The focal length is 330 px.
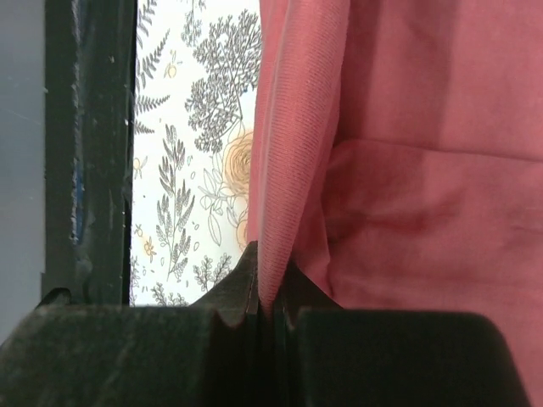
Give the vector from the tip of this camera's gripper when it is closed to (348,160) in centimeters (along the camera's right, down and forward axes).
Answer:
(3.7, -4.1, 0.4)

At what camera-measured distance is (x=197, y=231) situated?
0.733ft

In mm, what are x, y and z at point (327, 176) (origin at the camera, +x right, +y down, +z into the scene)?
(26, -14, 157)

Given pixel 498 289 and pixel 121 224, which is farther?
pixel 121 224

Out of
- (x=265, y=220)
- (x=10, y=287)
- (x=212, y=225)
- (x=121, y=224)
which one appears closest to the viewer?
(x=265, y=220)

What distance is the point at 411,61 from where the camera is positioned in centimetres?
14.6

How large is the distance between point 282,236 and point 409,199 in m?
0.08

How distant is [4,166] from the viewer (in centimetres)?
36.4

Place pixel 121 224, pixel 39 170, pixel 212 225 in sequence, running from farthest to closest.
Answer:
1. pixel 39 170
2. pixel 121 224
3. pixel 212 225

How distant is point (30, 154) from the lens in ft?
1.09

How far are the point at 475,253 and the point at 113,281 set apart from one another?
26.3 centimetres

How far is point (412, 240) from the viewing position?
0.487 feet

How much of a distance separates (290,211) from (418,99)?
0.09 m

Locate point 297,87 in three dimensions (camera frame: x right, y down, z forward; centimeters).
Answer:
(0.7, -3.1, 8.5)

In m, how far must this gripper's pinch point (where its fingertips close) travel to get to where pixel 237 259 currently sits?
0.06

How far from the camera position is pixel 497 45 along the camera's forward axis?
0.424ft

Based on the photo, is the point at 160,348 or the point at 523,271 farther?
the point at 523,271

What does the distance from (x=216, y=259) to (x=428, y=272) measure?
0.416 ft

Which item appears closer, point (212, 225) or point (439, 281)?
point (439, 281)

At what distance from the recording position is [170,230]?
0.24 meters

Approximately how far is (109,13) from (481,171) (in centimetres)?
27.6

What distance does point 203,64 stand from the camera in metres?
0.21

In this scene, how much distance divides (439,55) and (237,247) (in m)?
0.14

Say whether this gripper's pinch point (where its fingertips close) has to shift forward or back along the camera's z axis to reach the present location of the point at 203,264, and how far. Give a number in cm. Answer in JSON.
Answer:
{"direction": "forward", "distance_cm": 7.4}

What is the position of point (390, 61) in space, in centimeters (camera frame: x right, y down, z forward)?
(5.3, -6.5, 14.8)

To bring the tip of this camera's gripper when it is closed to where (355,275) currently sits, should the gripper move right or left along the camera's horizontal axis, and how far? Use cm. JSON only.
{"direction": "right", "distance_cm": 4.1}

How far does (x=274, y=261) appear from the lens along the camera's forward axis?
0.10m
